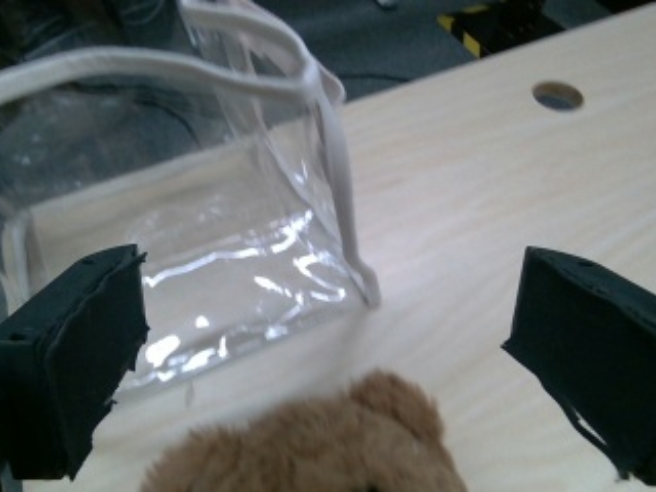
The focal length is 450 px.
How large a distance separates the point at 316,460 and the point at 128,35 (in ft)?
6.226

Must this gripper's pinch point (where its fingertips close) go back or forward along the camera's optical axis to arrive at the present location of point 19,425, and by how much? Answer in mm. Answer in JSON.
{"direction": "back", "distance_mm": 55}

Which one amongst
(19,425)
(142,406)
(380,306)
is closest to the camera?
(19,425)

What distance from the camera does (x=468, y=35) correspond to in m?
1.607

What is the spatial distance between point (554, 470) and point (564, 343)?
9.72 inches

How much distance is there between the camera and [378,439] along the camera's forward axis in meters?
0.196

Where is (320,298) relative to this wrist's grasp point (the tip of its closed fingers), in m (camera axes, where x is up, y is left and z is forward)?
(-0.032, 0.006, 0.226)

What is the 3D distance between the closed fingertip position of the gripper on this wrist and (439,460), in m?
0.137

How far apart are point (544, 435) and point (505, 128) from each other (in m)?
0.288

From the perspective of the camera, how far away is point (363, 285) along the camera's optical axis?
0.344 metres

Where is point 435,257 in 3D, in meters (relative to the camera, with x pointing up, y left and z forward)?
(-0.009, -0.085, 0.364)

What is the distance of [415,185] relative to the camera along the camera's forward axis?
0.406 m

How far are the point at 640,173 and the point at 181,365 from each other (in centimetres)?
42.7

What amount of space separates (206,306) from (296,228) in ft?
0.327

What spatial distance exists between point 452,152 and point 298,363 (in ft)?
0.821

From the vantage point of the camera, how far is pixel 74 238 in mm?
362

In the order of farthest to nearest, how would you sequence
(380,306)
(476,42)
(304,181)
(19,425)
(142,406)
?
(476,42) → (304,181) → (380,306) → (142,406) → (19,425)

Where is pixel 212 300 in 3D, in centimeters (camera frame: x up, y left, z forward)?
(-4.2, 8.9, 33.5)

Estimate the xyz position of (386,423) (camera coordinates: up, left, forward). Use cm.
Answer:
(-8.2, -2.6, 20.7)

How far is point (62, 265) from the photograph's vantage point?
347 mm

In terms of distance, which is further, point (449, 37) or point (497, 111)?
point (449, 37)

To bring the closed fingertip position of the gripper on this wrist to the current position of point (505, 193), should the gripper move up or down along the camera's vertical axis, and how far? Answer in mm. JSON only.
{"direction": "up", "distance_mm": 53}

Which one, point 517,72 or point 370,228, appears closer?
point 370,228

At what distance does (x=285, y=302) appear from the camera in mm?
337

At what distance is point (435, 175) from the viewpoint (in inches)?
16.31

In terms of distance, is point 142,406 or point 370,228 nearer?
point 142,406

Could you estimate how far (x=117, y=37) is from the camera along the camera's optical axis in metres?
1.654
